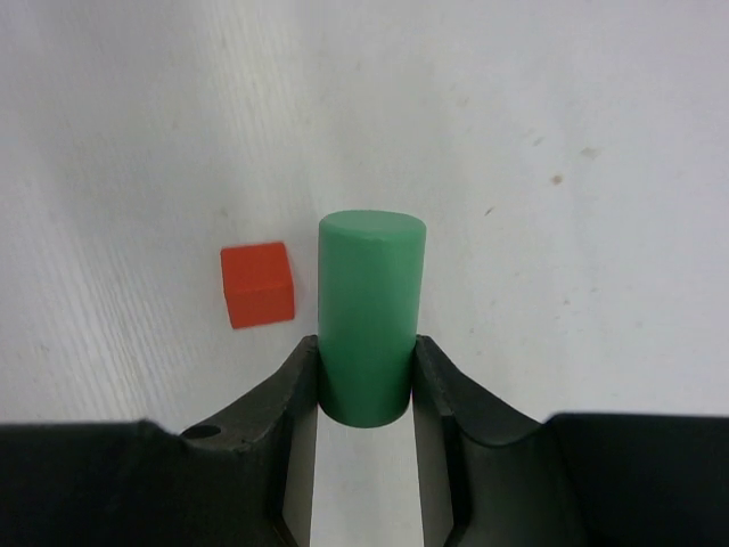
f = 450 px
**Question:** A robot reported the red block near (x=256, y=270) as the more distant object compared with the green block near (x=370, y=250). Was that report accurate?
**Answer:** yes

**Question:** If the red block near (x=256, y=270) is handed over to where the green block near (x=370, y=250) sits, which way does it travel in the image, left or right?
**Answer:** right

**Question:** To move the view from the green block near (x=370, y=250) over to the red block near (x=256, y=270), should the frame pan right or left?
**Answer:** left

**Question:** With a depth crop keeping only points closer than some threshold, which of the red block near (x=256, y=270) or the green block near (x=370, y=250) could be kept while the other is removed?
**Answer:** the green block

